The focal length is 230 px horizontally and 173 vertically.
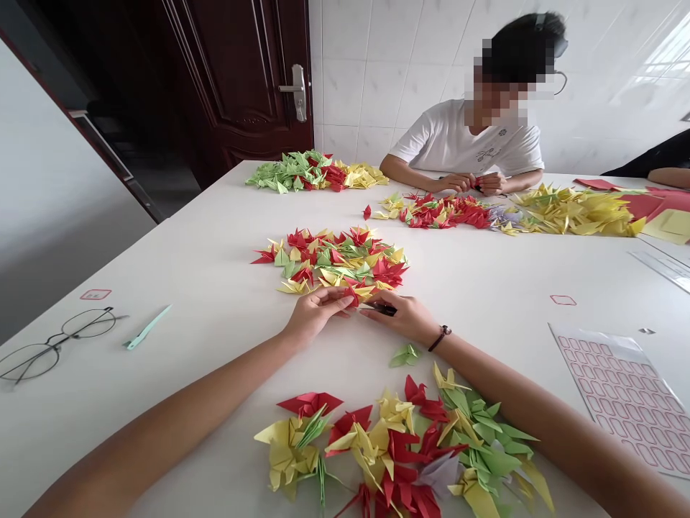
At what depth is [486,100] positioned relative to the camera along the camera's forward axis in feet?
2.292

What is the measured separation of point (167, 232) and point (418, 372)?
614mm

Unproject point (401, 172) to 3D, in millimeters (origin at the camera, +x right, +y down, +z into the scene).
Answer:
(206, -418, 829)

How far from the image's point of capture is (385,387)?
0.286m

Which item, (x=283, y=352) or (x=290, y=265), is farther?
(x=290, y=265)

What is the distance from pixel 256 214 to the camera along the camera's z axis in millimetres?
604

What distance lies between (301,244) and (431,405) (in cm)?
39.9

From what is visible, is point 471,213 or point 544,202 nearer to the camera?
point 471,213

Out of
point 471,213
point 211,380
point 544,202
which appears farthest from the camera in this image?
point 544,202

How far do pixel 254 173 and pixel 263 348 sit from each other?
81.9cm

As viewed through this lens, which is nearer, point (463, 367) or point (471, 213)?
point (463, 367)

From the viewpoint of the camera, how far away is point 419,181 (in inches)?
31.11

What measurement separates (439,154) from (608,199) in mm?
553

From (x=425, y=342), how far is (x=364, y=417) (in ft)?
0.441

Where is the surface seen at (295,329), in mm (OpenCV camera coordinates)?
(-63, 119, 286)

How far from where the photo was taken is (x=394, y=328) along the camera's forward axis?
0.317m

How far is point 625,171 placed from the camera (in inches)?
51.55

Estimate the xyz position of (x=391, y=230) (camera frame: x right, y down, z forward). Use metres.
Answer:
(0.122, -0.098, 0.594)

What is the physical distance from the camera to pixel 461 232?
0.592m

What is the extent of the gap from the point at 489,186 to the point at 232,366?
0.854 m

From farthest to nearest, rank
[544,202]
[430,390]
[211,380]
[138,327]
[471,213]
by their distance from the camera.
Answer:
1. [544,202]
2. [471,213]
3. [138,327]
4. [430,390]
5. [211,380]

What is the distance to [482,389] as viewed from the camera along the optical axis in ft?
0.888

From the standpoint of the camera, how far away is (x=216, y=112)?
1.455 metres
